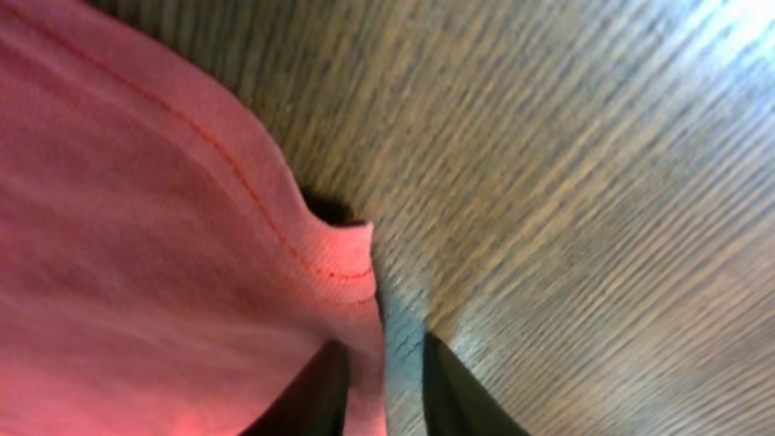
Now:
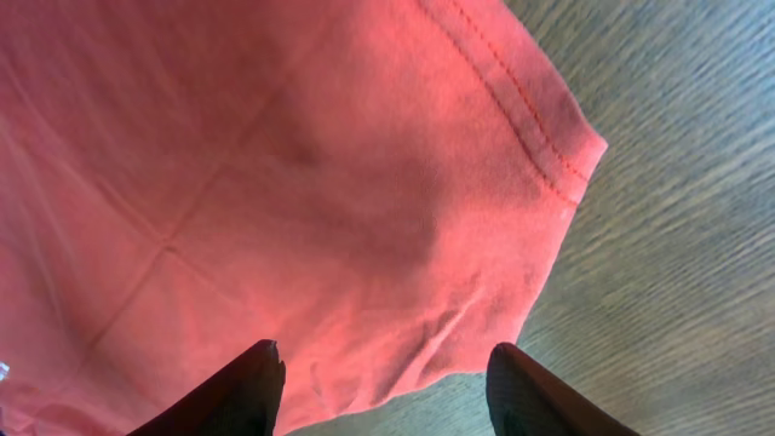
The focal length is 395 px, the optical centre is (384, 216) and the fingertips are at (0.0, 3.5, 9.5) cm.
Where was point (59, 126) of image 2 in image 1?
out of view
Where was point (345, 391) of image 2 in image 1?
out of view
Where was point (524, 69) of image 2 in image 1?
[233, 141]
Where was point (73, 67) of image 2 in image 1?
out of view
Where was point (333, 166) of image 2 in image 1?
[72, 289]
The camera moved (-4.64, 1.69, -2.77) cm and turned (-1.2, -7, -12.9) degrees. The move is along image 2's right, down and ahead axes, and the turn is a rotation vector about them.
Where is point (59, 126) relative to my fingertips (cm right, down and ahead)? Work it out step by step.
Match in image 1: out of view, so can't triangulate
Depth ~ 16.8 cm
Right of the camera ~ -14.0 cm
Down from the camera ~ -3.9 cm
Offset = (right, down, depth) - fingertips = (-14.0, -3.9, 16.8) - (0.0, 3.5, 9.5) = (-14.0, -7.4, 7.3) cm
Between the fingers? no
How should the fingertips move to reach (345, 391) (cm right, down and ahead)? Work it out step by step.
Match in image 1: out of view, so can't triangulate
Depth ~ 20.0 cm
Right of the camera = (x - centre x) * depth / focal length = (345 - 384) * 20.0 / 395 = -2.0 cm
Down from the camera = (y - centre y) * depth / focal length = (391 - 216) * 20.0 / 395 = 8.9 cm
Offset = (right, down, depth) - fingertips = (-2.0, 8.9, 20.0) - (0.0, 3.5, 9.5) = (-2.0, 5.4, 10.5) cm
Between the fingers? no
